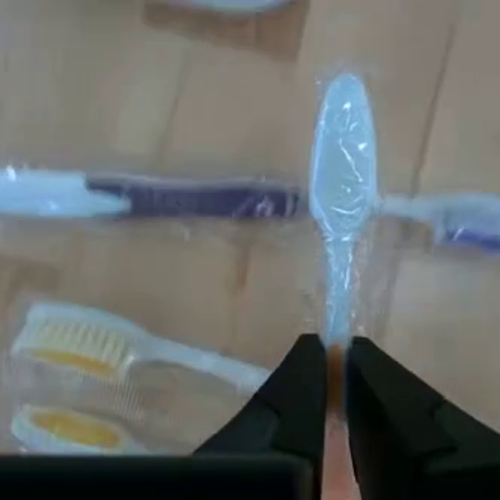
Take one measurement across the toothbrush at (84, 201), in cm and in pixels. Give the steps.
True size ~ 1.2 cm
Edges: (84, 217), (86, 174)
Apparent size = sqrt((86 - 84)**2 + (217 - 174)**2) = 43 px
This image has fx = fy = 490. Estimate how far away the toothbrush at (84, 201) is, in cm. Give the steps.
Distance = focal length * true size / apparent size = 490 * 1.2 / 43 = 13.7 cm
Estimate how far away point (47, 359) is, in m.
0.139
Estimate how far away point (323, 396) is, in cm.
7.6
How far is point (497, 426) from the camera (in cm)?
14.6
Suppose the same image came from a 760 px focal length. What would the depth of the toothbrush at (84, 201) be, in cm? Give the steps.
Distance = focal length * true size / apparent size = 760 * 1.2 / 43 = 21.2 cm
